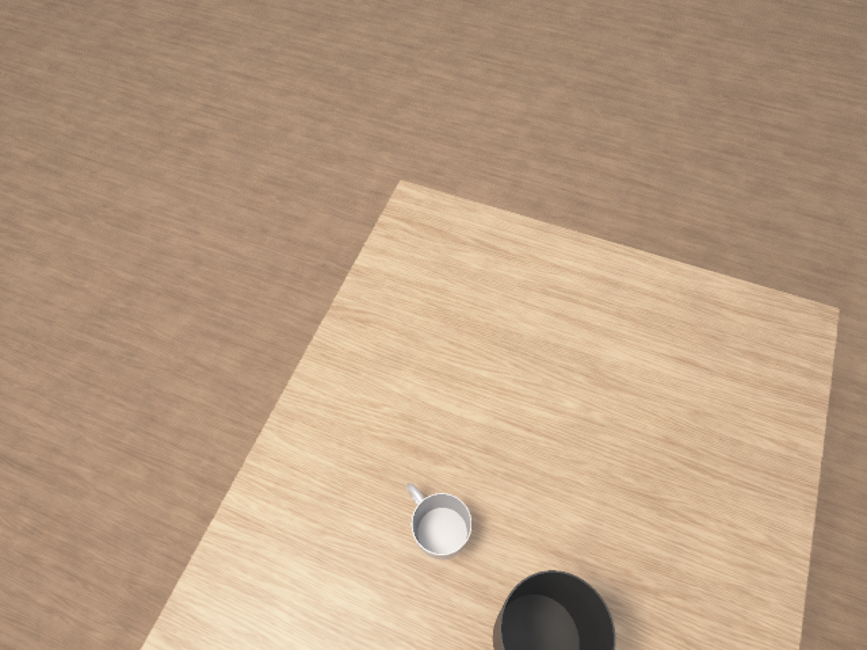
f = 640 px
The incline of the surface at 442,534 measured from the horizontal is 0°.
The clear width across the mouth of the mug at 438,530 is 7.0 cm.
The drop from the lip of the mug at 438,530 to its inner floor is 5.8 cm.
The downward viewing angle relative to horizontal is 61°.
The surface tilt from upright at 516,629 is 90°.
